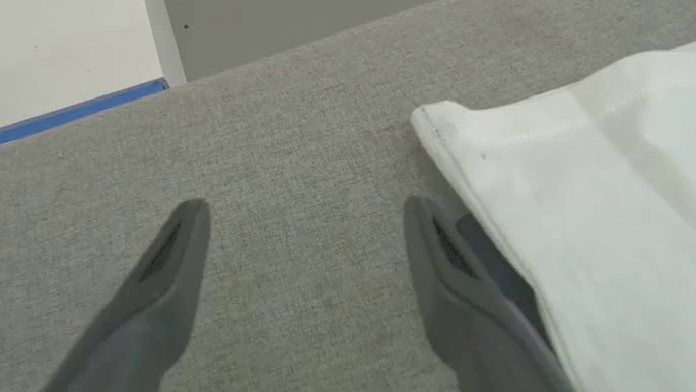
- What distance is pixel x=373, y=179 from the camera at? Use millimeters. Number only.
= 177
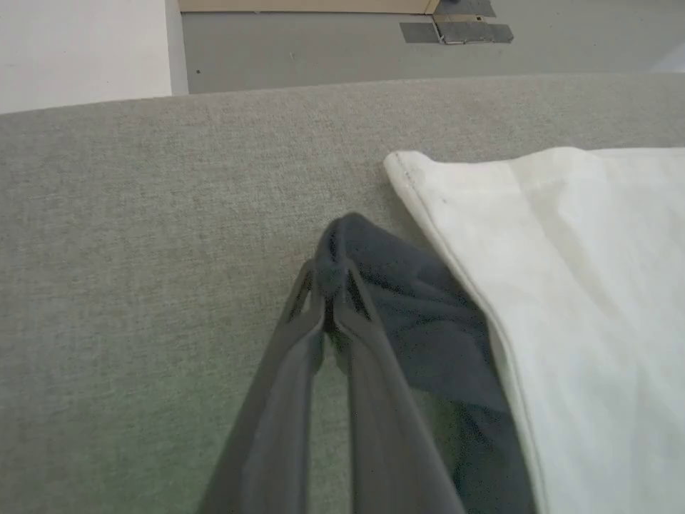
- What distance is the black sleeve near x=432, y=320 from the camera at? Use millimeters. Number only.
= 128
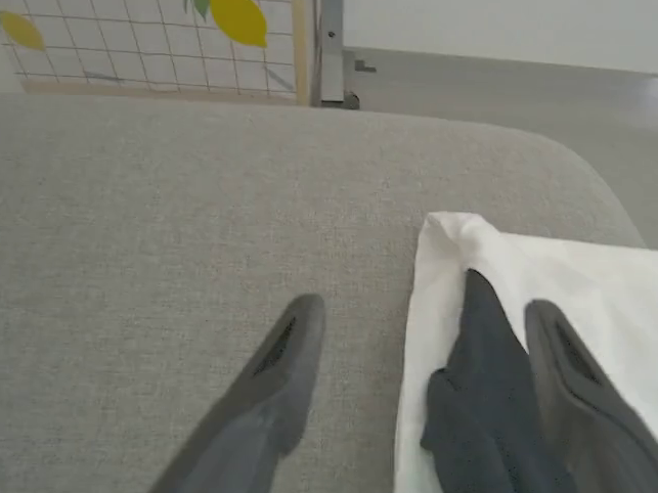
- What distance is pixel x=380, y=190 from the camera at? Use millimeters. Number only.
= 316
